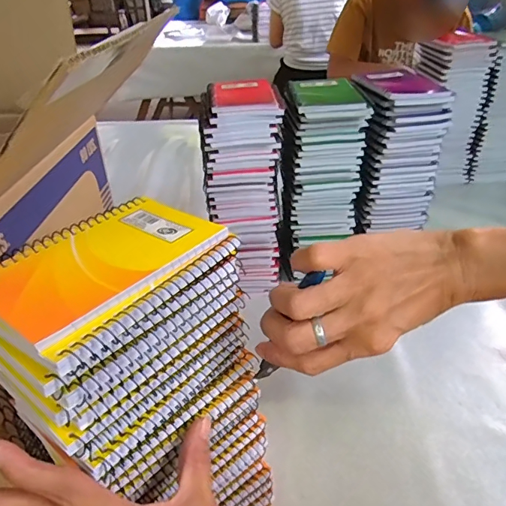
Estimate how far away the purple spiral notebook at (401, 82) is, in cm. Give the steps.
Endpoints: (352, 78), (452, 93)
Physical size: about 13.7 cm
Size in the image = sqrt((452 - 352)^2 + (93 - 78)^2) = 101 px
Focal length: about 440 px
Distance = focal length * physical size / size in the image = 440 * 13.7 / 101 = 59.7 cm
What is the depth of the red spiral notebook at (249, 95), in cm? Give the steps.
Endpoints: (208, 94), (278, 93)
Physical size: about 9.2 cm
Size in the image = sqrt((278 - 208)^2 + (94 - 93)^2) = 70 px
Distance = focal length * physical size / size in the image = 440 * 9.2 / 70 = 57.8 cm
